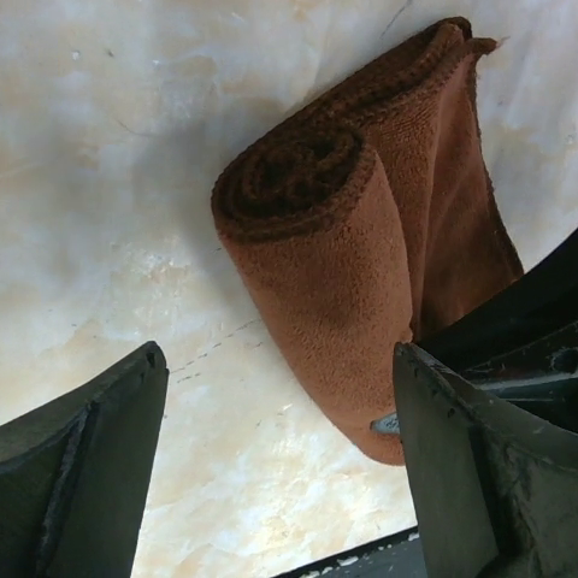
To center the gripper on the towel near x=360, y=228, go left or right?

right

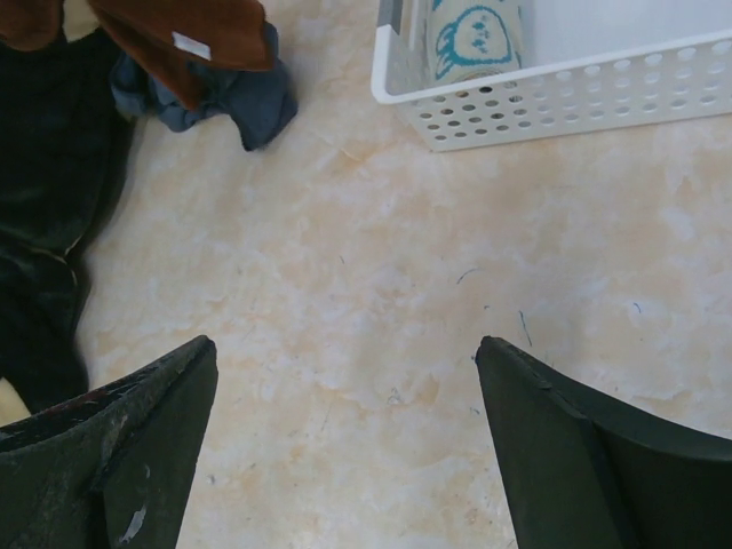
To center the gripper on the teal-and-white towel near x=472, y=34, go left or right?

right

